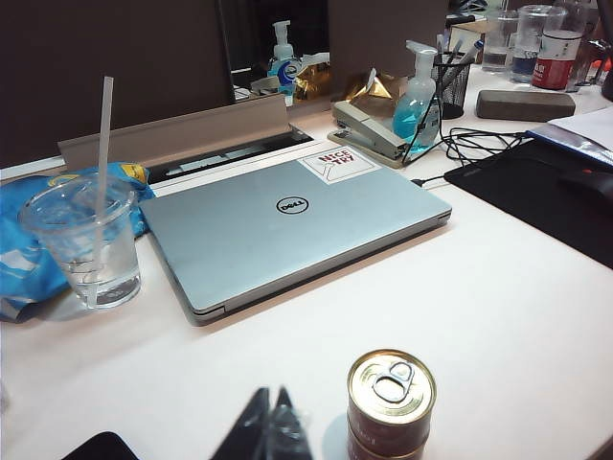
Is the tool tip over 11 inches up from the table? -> Nope.
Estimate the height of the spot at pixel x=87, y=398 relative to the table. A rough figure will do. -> 0 inches.
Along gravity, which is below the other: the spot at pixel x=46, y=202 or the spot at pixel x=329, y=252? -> The spot at pixel x=329, y=252.
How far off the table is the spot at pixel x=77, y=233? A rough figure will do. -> 4 inches.
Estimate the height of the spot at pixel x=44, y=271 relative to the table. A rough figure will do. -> 1 inch.
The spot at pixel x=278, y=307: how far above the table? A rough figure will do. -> 0 inches.
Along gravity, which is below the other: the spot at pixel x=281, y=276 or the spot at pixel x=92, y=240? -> The spot at pixel x=281, y=276.
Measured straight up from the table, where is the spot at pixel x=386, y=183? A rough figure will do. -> 1 inch.
